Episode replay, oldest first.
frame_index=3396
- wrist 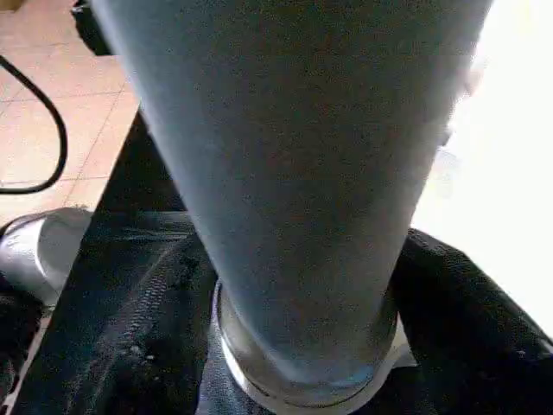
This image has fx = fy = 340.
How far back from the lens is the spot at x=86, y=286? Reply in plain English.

The distance between the camera and the spot at x=86, y=286 comes out to 16.7 cm.

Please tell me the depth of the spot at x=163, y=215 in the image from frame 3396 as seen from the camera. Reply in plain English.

The spot at x=163, y=215 in the image from frame 3396 lies at roughly 19.0 cm from the camera.

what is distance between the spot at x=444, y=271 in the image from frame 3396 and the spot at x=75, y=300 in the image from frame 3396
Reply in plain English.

Measured point to point, the spot at x=444, y=271 in the image from frame 3396 and the spot at x=75, y=300 in the image from frame 3396 are 16.3 cm apart.

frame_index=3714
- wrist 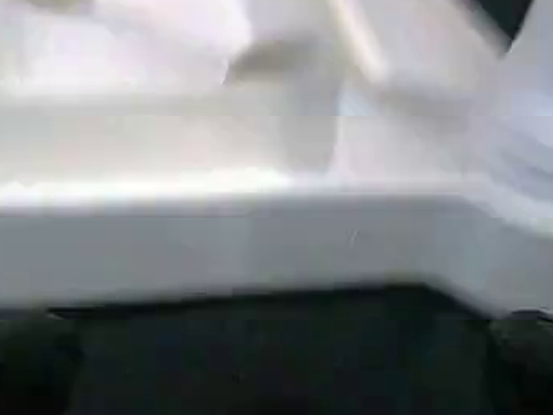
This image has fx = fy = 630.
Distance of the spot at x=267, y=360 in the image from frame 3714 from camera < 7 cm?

no

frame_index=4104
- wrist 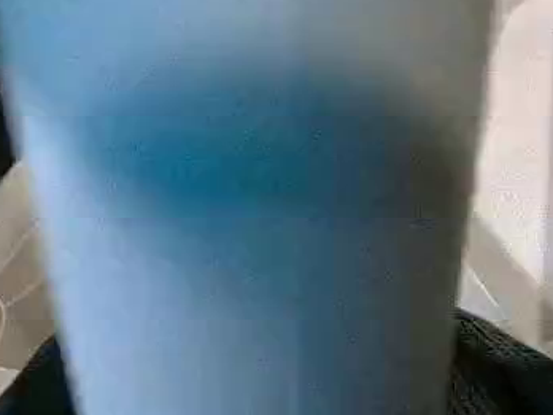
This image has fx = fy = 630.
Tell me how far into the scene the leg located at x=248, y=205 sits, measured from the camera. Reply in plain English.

The camera sees the leg located at x=248, y=205 at a depth of 5.2 cm.

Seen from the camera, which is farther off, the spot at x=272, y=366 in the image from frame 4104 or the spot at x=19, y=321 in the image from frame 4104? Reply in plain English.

Between the spot at x=272, y=366 in the image from frame 4104 and the spot at x=19, y=321 in the image from frame 4104, the object deeper in the scene is the spot at x=19, y=321 in the image from frame 4104.

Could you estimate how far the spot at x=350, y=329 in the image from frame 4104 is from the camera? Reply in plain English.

Along the camera's viewing axis, the spot at x=350, y=329 in the image from frame 4104 is 5.8 cm out.

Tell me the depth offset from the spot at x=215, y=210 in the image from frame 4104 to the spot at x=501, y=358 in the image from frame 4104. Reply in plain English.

The spot at x=501, y=358 in the image from frame 4104 is more remote from the camera than the spot at x=215, y=210 in the image from frame 4104 by 2.8 cm.

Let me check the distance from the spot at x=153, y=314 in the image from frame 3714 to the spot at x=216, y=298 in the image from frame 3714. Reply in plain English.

Taking depth into account, the spot at x=153, y=314 in the image from frame 3714 and the spot at x=216, y=298 in the image from frame 3714 are 1.9 cm apart.

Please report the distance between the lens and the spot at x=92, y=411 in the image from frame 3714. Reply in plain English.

Looking through the camera, the spot at x=92, y=411 in the image from frame 3714 is about 14.5 cm away.

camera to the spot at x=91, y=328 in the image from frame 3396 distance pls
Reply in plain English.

The distance between the camera and the spot at x=91, y=328 in the image from frame 3396 comes out to 15.3 cm.

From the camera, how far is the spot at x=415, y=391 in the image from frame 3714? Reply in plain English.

The spot at x=415, y=391 in the image from frame 3714 appears at a camera distance of 15.3 cm.

